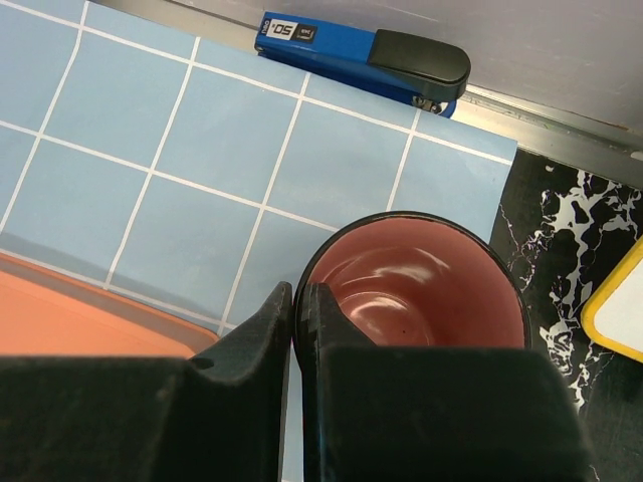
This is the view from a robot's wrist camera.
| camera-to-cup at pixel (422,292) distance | 7.0 inches. |
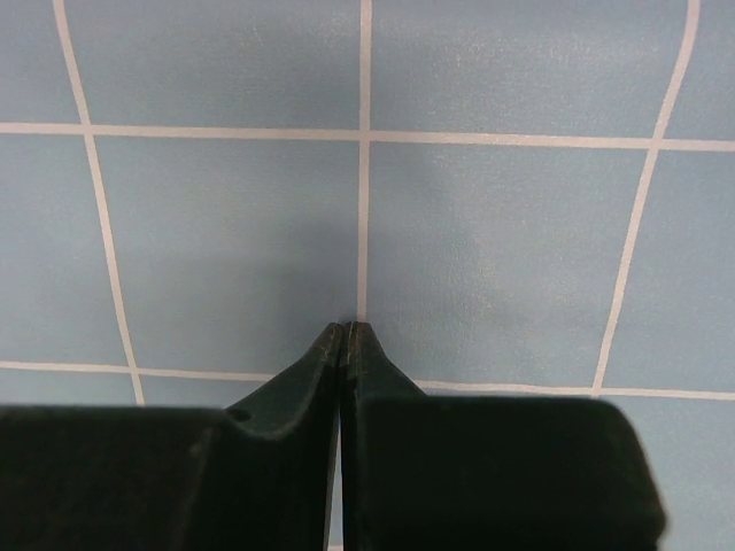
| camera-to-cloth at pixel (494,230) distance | 5.4 inches. |
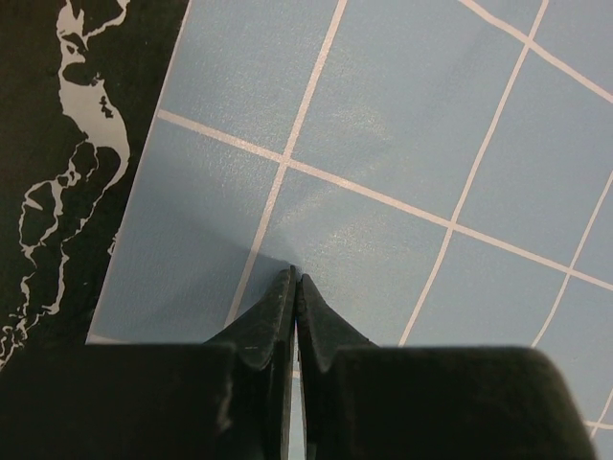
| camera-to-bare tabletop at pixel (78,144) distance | 4.7 inches. |
